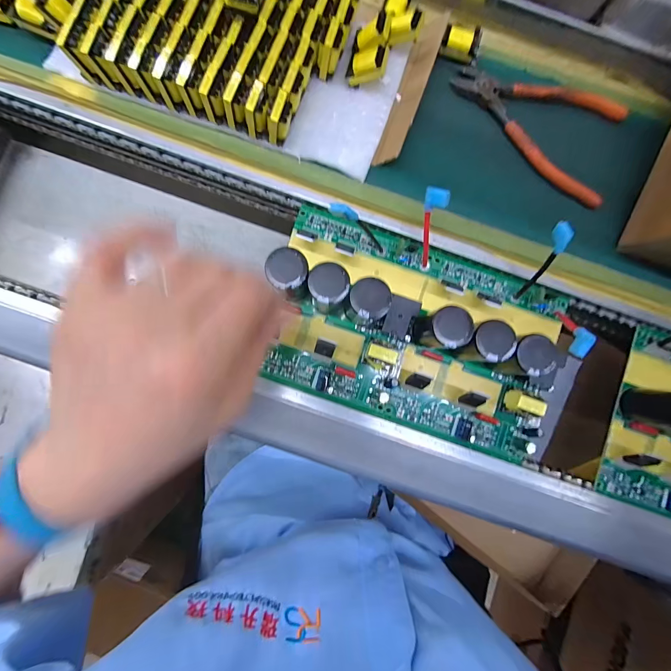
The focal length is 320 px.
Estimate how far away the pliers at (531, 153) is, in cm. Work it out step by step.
Edge pixels: (457, 71), (625, 119)
True span across the line of sight ~ 14.5 cm
Span in the image = sqrt((625 - 457)**2 + (119 - 71)**2) = 175 px
Depth = focal length * true span / span in the image = 320 * 14.5 / 175 = 26.5 cm
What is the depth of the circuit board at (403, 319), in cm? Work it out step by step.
Edge pixels: (268, 258), (578, 368)
True span across the line of sight ~ 25.2 cm
Span in the image = sqrt((578 - 268)**2 + (368 - 258)**2) = 329 px
Depth = focal length * true span / span in the image = 320 * 25.2 / 329 = 24.5 cm
